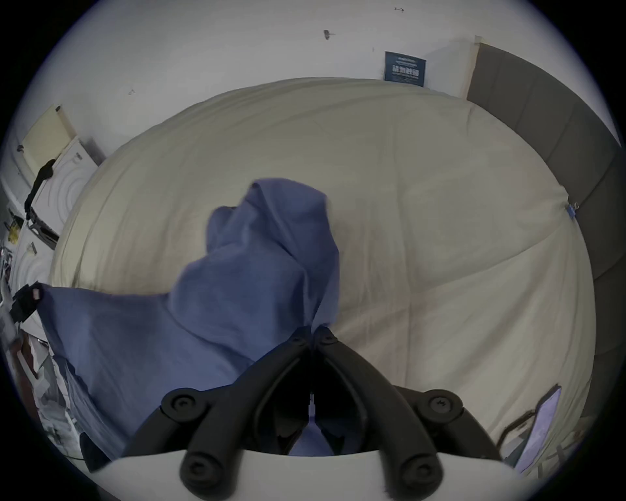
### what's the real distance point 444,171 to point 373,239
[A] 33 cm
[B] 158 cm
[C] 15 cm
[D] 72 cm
[C]

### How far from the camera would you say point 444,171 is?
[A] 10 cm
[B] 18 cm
[B]

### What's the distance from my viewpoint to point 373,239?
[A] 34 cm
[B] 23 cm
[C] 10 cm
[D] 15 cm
[D]

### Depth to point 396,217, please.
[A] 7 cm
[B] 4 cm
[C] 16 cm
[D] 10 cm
[C]

